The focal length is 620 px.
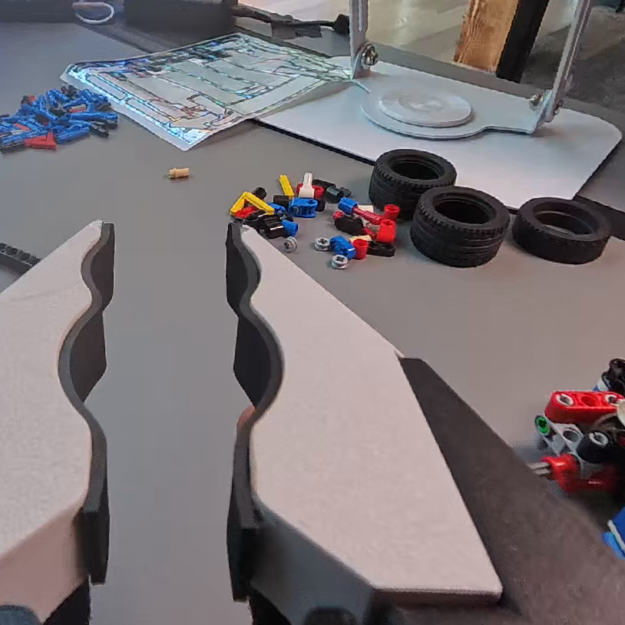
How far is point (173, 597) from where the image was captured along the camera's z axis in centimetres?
17.9

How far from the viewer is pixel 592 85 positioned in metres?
2.613

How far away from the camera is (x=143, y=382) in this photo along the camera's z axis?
23.7cm

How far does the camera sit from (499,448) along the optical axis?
0.087 meters

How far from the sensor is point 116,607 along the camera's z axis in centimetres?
17.3

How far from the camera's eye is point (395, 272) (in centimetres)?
31.8
